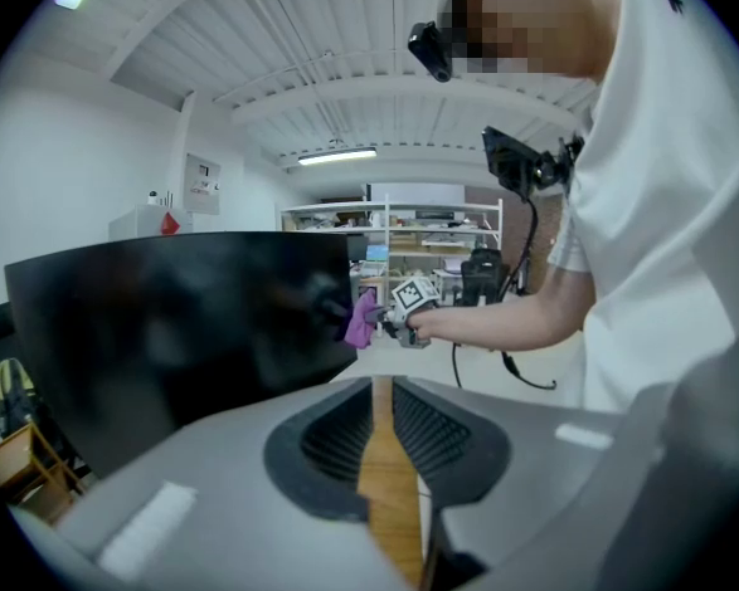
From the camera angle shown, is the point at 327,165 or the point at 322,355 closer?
the point at 322,355

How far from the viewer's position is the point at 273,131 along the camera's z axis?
6.333 feet

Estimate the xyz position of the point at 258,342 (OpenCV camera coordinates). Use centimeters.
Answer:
(-18.4, 8.0, 28.9)

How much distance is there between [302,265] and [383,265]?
2.089 meters

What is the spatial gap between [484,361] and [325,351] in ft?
5.990

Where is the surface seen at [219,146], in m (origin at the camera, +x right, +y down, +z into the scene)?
(-1.596, -1.557, 1.368)

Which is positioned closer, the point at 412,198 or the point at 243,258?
the point at 243,258

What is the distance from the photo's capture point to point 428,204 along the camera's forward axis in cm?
255.3

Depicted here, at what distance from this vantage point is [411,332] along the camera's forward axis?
434mm

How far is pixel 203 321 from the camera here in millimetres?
214

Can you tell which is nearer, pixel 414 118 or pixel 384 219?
pixel 414 118

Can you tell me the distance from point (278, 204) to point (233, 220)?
132.5 centimetres

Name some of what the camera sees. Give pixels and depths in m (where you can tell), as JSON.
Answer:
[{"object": "cloth", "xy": [363, 321], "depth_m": 0.512}, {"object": "monitor", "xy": [175, 332]}]

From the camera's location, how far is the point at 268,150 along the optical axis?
2408 mm

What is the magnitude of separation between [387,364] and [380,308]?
56.89 inches

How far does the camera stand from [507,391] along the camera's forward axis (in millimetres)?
1257

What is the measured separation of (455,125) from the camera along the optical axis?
184.6 cm

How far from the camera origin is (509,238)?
12.701 feet
